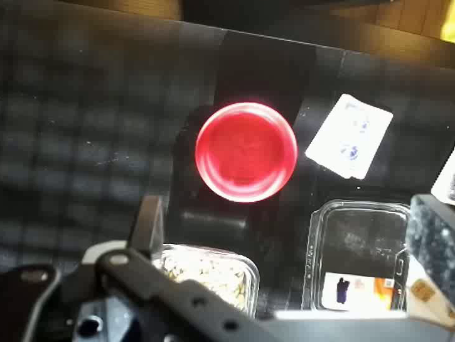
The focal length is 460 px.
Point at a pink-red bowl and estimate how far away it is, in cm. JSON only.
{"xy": [245, 153], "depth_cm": 59.9}
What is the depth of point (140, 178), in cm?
62.1
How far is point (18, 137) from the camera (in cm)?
62.9
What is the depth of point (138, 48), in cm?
58.9
